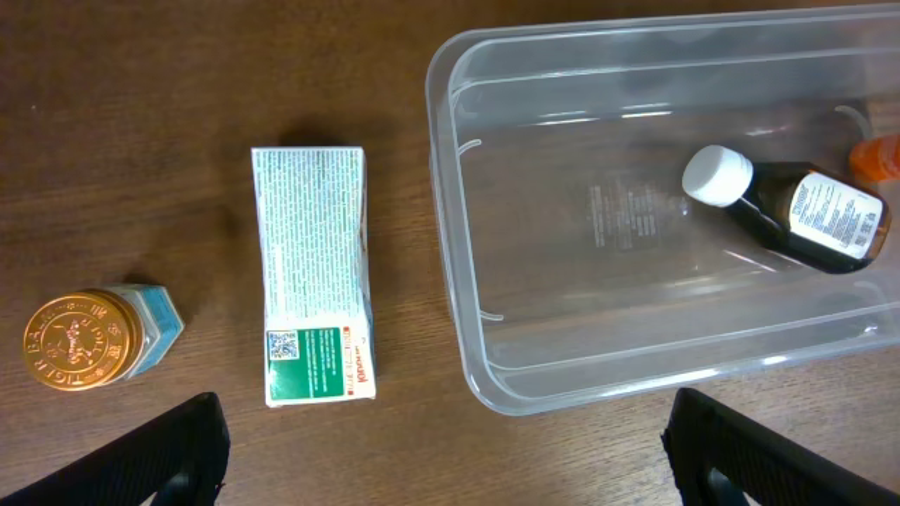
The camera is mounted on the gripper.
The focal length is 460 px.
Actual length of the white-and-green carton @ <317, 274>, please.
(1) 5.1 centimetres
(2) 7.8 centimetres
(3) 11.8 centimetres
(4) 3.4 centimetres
3
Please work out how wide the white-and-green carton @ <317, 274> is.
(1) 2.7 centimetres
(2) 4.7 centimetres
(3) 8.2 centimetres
2
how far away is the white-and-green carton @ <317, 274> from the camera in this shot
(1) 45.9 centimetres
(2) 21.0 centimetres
2
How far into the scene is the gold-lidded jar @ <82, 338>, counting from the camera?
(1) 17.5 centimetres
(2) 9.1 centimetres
1
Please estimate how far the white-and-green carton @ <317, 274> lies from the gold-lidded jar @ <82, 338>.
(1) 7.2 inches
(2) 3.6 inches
2
